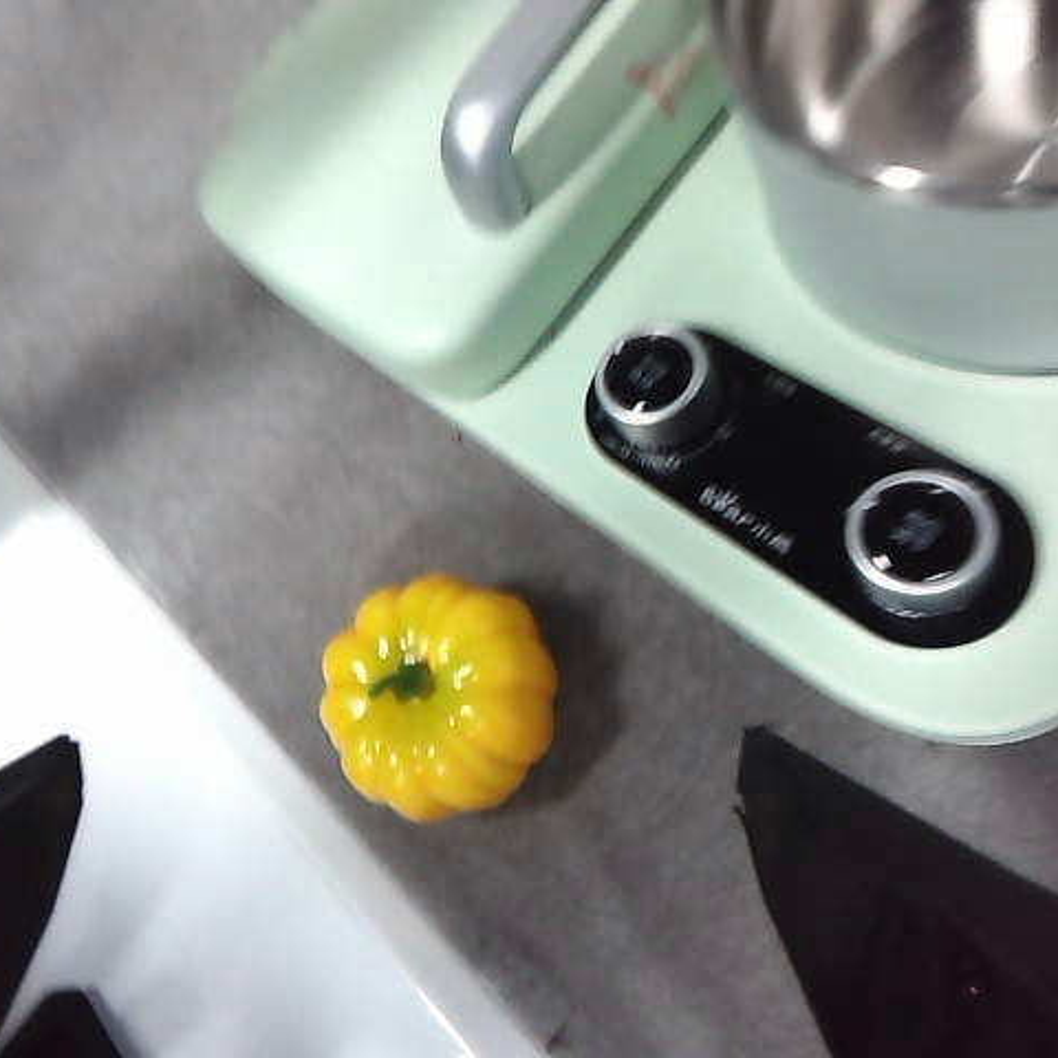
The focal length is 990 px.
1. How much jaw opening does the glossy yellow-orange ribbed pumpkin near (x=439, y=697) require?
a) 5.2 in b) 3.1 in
b)
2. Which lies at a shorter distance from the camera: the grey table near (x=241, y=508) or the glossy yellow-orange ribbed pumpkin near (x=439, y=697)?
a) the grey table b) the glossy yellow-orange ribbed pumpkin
b)
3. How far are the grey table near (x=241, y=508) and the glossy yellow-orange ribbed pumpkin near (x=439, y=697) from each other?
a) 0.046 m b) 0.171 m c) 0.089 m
b)
